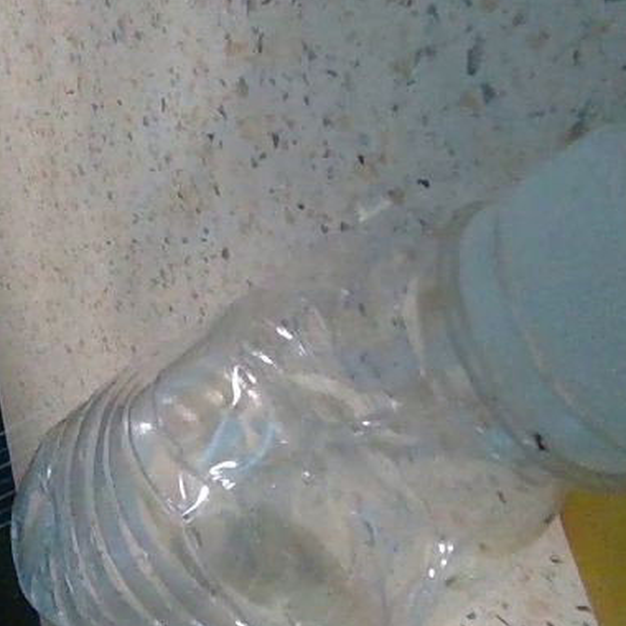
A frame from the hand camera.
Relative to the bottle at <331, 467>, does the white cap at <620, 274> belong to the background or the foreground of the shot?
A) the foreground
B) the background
A)
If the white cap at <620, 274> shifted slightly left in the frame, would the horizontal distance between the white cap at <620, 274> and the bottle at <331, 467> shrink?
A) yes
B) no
A)
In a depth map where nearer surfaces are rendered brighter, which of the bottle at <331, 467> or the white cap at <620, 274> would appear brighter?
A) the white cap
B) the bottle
A)
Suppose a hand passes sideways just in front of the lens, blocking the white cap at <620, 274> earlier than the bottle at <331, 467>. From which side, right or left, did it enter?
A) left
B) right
B)
